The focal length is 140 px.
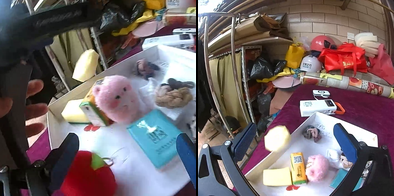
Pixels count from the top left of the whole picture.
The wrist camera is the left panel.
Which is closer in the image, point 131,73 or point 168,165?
point 168,165

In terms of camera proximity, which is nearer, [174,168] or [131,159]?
[174,168]

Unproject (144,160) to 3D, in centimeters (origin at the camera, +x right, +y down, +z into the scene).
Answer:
(5.5, 7.8, 15.3)

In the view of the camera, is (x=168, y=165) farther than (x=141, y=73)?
No

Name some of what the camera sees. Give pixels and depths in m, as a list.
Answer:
- pink plush (115, 99): 0.183 m
- teal pack (154, 138): 0.142 m
- red plush apple (89, 181): 0.113 m

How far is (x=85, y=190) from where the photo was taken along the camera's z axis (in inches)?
4.32

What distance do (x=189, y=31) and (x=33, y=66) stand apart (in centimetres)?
92.1

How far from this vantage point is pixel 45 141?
262mm

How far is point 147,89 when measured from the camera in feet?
0.633

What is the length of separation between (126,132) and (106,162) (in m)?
0.052

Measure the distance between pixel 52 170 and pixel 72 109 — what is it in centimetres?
17.7

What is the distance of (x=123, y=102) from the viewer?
18.6 centimetres

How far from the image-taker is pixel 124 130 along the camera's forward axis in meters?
0.202

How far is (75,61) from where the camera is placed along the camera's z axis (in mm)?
1374

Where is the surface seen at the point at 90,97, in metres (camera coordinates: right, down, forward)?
(-0.011, 0.000, 0.207)

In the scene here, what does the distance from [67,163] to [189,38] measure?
14.91 inches

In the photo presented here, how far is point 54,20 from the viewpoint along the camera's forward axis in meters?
0.088

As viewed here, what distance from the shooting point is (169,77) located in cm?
19.5
